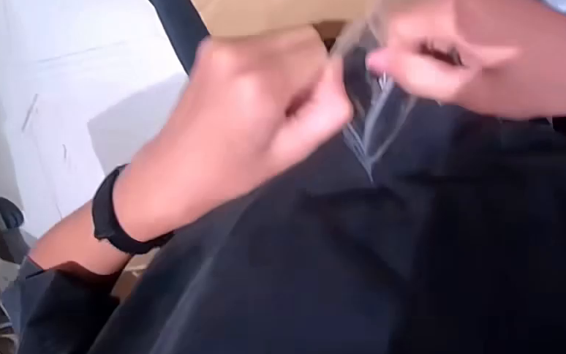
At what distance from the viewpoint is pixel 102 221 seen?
289 mm

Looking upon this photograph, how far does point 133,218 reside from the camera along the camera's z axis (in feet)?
0.910

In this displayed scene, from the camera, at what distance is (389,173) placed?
0.304m

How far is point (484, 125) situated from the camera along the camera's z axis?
1.036 feet
